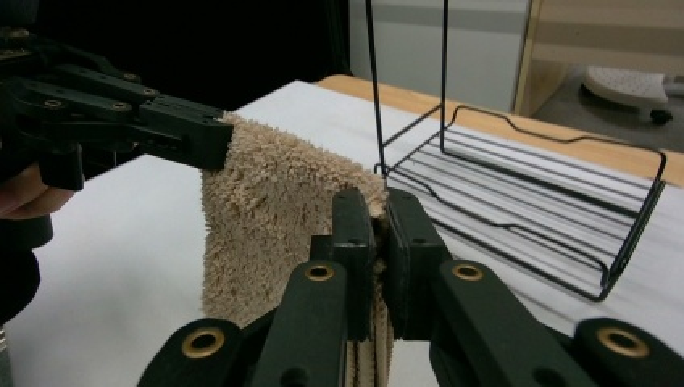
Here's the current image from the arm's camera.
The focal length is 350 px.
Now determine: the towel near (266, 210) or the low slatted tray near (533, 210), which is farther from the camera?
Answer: the low slatted tray
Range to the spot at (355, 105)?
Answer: 55.0 cm
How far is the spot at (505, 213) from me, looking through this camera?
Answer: 32.7 cm
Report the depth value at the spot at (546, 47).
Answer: 127.0 cm
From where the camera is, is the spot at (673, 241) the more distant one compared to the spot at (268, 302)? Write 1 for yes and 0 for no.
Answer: 1
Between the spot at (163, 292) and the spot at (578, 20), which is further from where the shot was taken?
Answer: the spot at (578, 20)
